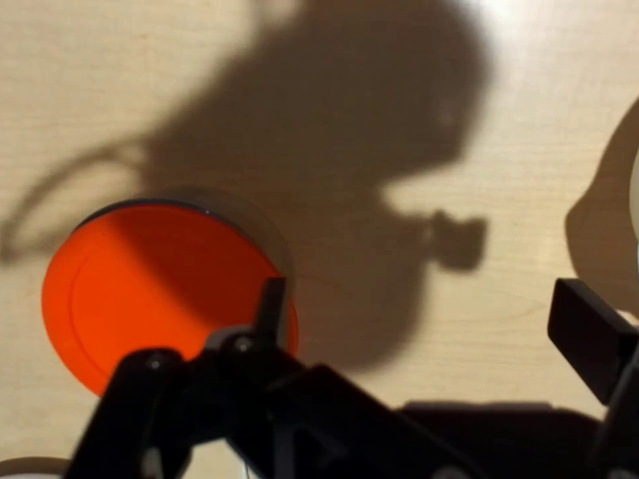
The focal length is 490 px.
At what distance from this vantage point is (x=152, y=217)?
0.861 ft

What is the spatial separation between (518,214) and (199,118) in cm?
22.2

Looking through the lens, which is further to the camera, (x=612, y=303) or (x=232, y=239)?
(x=612, y=303)

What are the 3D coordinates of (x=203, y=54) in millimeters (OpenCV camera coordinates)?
(-73, -117, 310)

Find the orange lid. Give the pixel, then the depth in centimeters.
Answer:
(156, 287), 27.5 centimeters

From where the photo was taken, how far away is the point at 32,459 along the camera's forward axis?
452mm

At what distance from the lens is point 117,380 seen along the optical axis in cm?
10.1

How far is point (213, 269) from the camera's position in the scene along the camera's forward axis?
0.271 meters

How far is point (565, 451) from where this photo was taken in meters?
0.084

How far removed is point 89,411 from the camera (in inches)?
16.76

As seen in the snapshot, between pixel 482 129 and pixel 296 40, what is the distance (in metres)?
0.129

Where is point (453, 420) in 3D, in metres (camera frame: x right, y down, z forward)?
(0.026, 0.035, 0.093)

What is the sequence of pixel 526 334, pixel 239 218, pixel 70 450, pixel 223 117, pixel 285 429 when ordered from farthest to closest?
pixel 70 450 > pixel 526 334 > pixel 223 117 > pixel 239 218 > pixel 285 429

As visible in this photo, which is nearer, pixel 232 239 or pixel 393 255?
pixel 232 239

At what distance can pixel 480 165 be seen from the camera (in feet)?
1.038

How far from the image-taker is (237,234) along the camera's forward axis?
26.7 centimetres

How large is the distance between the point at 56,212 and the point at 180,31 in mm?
163

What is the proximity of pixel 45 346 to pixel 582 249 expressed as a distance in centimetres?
41.9
